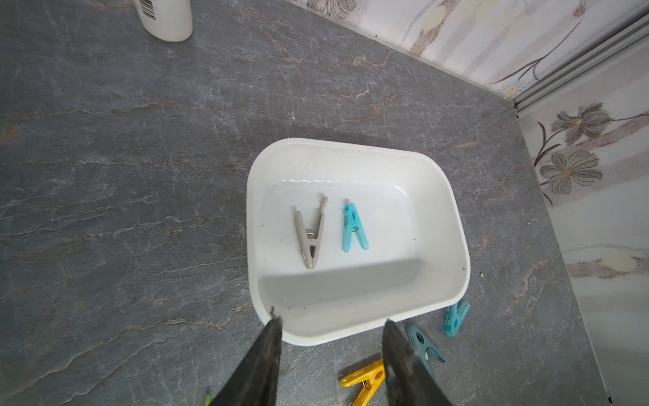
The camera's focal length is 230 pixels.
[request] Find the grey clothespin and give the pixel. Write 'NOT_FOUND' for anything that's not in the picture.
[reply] (x=311, y=238)
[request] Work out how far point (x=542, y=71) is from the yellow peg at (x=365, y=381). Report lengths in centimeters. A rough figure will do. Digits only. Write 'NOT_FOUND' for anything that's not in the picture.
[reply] 76
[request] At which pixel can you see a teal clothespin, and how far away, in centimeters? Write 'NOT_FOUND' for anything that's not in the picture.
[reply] (x=354, y=229), 27 centimeters
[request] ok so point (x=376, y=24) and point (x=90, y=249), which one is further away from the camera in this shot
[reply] point (x=376, y=24)
